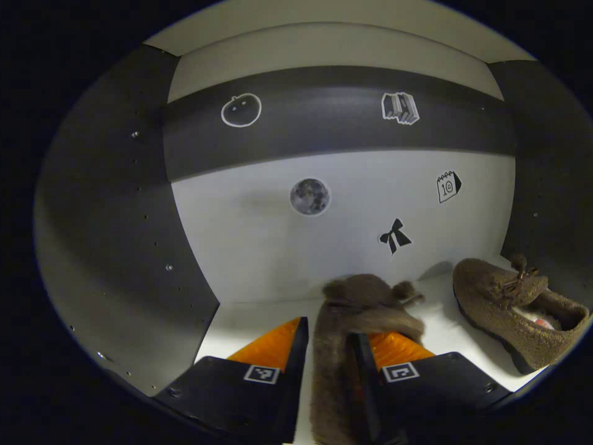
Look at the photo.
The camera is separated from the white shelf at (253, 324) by 21.7 cm.
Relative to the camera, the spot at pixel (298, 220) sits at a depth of 20.8 cm.
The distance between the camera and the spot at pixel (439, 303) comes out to 17.9 cm.
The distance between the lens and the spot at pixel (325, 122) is 16.6 cm.
